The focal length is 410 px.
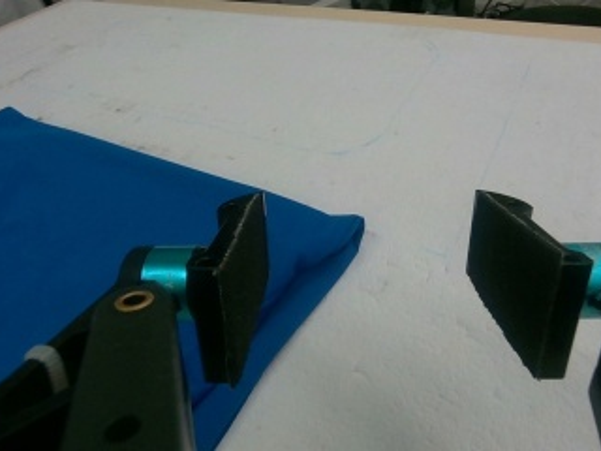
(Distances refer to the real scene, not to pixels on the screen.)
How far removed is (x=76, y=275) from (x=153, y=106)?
0.181 metres

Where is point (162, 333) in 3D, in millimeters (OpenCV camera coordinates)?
(-21, 16, 64)

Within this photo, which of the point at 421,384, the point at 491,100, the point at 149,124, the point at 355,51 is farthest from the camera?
the point at 355,51

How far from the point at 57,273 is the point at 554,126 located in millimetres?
307

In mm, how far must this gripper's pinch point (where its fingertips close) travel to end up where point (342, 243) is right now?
85

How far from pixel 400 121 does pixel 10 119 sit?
328mm

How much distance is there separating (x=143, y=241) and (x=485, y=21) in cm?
34.9

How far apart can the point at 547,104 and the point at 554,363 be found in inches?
9.66

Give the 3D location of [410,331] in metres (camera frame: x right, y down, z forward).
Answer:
(0.047, 0.045, 0.172)

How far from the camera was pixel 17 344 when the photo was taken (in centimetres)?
20.4

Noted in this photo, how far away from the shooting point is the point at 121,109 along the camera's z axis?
361 mm

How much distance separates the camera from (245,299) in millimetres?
89

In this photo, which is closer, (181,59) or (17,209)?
(17,209)

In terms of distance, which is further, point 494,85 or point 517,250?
point 494,85

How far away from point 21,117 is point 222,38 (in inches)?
7.95

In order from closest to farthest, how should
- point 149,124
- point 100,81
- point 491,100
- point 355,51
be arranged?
point 491,100
point 149,124
point 355,51
point 100,81

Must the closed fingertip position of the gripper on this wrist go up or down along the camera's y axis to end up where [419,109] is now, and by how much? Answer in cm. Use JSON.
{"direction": "up", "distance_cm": 8.8}

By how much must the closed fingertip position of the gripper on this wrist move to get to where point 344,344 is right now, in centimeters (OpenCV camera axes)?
(0.3, 4.5, 6.2)

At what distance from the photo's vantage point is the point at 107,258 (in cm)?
23.3

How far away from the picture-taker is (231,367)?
0.080 meters

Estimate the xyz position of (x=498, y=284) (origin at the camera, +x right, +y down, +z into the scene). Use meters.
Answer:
(0.045, 0.014, 0.090)

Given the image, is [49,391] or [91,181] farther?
[91,181]

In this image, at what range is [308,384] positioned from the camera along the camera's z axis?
165 mm

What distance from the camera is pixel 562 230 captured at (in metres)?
0.192

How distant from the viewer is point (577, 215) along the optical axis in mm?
196

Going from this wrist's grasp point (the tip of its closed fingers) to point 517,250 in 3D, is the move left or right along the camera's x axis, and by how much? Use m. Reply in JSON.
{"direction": "right", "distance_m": 0.029}

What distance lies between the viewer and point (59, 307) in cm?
21.5
